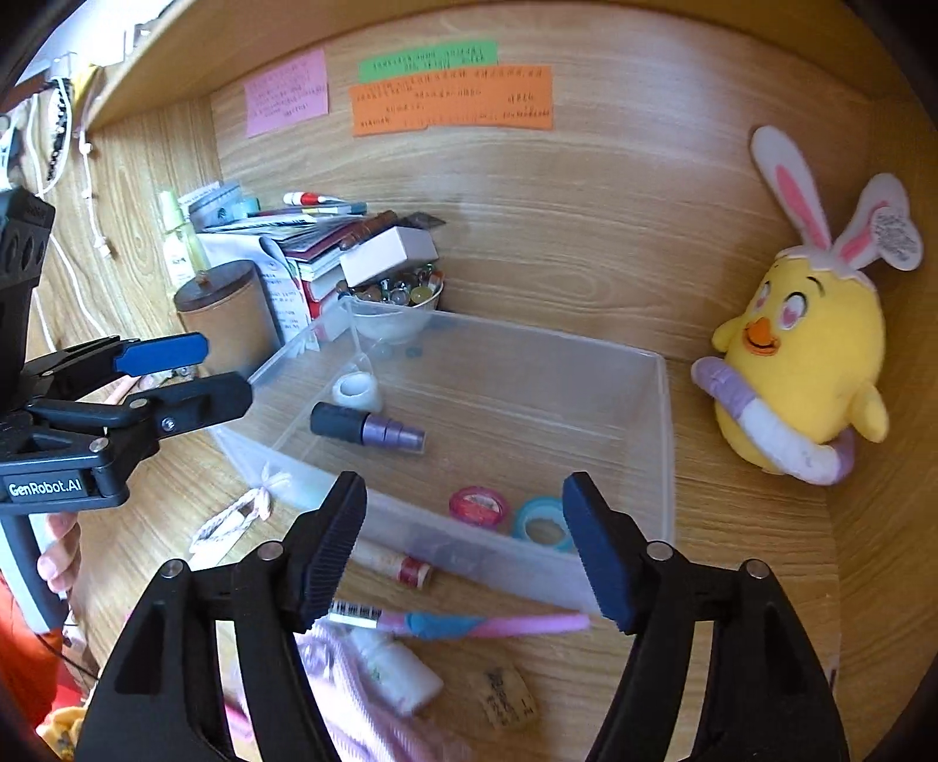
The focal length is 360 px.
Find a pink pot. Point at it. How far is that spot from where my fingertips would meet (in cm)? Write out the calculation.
Where the fingertips would meet: at (464, 489), depth ≈ 12.9 cm
Pink pot: at (479, 509), depth ≈ 20.8 cm
Ahead = object depth − fingertip depth = 20.8 − 12.9 = 7.9 cm
Right of the fingertips ≈ 1.0 cm
Down from the fingertips ≈ 3.5 cm
Total distance = √(ahead² + right² + down²) = √(7.9² + 1.0² + 3.5²) = 8.7 cm
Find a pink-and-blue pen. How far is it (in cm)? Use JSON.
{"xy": [469, 625], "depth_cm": 14.8}
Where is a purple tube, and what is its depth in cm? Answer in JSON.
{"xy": [367, 431], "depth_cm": 24.6}
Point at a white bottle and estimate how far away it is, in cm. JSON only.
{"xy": [396, 672], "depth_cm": 12.8}
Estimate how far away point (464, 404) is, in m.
0.300
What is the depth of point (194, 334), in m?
0.164
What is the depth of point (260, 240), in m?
0.267
